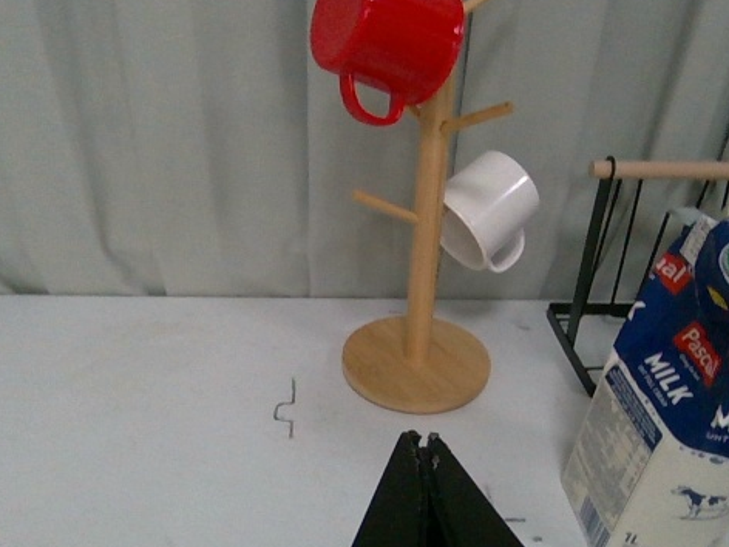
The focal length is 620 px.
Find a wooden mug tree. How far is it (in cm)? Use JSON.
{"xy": [416, 363], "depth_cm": 51.0}
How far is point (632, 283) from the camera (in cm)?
58.3
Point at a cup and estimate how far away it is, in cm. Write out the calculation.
Position in the image: (491, 198)
Endpoints: (468, 266), (506, 155)
Size in pixels = sqrt((506 - 468)**2 + (266 - 155)**2) = 117 px
True size ~ 8.9 cm
Distance = focal length * true size / size in pixels = 620 * 8.9 / 117 = 47.2 cm
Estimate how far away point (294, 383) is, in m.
0.509
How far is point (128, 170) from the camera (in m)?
0.523
